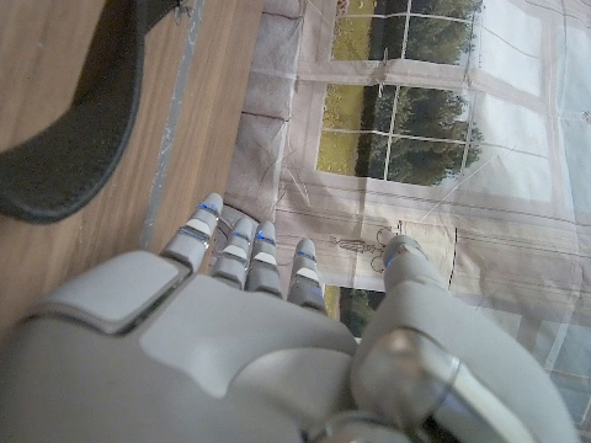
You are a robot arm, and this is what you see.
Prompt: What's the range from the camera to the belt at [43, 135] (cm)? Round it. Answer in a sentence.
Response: Measured from the camera, the belt at [43, 135] is 10 cm away.

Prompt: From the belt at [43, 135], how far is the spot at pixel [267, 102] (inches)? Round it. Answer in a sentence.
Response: The 3D distance between the belt at [43, 135] and the spot at pixel [267, 102] comes to 18 in.

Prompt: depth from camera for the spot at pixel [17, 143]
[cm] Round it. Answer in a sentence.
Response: The range from the camera to the spot at pixel [17, 143] is 9 cm.

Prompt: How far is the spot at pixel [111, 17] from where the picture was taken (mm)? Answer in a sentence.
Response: In camera coordinates, the spot at pixel [111, 17] has a depth of 129 mm.

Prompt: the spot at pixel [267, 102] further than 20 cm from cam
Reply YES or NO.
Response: YES

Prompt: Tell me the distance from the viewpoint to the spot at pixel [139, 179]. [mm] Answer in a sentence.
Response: Relative to the camera, the spot at pixel [139, 179] sits at a depth of 182 mm.

